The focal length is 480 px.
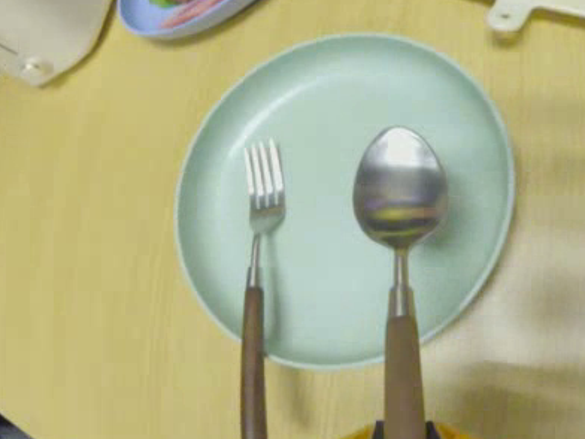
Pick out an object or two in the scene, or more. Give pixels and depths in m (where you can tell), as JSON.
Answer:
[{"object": "fork", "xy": [258, 297], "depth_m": 0.257}, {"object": "spoon", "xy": [399, 268]}, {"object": "plate", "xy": [443, 97], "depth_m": 0.254}]

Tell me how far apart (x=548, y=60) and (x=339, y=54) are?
13.0 cm

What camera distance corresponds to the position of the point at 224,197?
31.0 centimetres

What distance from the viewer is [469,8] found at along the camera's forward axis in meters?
0.278

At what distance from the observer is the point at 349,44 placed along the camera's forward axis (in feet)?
0.912

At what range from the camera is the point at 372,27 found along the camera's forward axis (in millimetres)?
306

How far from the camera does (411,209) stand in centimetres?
19.7

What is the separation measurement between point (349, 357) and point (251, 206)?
0.121m

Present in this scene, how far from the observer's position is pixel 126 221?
0.361 m

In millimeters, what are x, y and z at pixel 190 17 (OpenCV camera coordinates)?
(-92, -181, 349)

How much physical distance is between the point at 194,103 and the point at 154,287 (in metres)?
0.158

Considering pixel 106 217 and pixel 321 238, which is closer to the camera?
pixel 321 238

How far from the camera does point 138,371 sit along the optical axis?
0.328 m

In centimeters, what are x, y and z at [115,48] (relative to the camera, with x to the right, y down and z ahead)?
(-19.0, -19.0, 43.4)

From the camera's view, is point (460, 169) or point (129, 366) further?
point (129, 366)

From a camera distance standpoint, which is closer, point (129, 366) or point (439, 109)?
point (439, 109)

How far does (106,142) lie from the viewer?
397mm

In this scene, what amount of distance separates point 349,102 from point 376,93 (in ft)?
0.059
